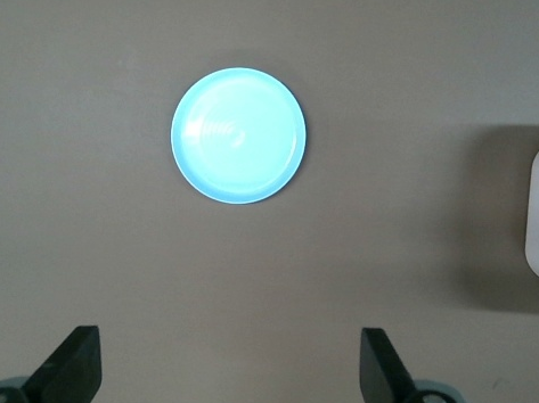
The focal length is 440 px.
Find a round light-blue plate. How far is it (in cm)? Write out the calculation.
Pixel: (238, 134)
Edges: (238, 67), (238, 204)
Span in pixels = 204 - 67 = 137 px
Actual span ≈ 18.7 cm
Depth = focal length · actual span / span in pixels = 440 · 18.7 / 137 = 60.1 cm
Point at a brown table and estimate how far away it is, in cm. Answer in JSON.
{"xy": [26, 192], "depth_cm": 64.6}
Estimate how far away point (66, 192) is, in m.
0.642
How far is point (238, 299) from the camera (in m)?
0.634
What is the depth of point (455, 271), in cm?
61.2
